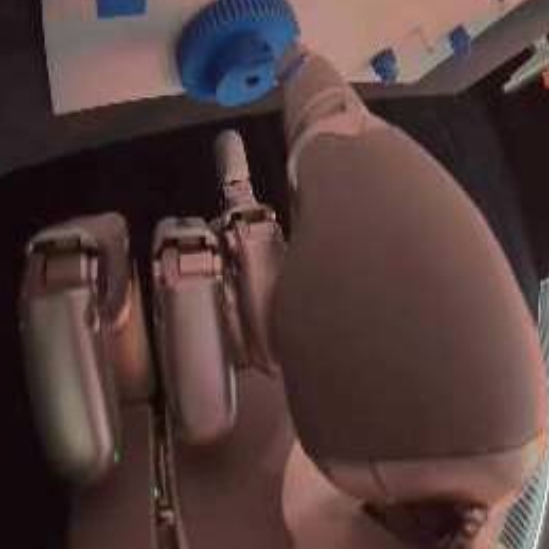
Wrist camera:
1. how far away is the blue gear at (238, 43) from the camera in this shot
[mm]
About 98 millimetres
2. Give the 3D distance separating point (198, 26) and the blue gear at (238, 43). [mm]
About 18 millimetres
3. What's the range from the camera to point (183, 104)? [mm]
About 163 millimetres
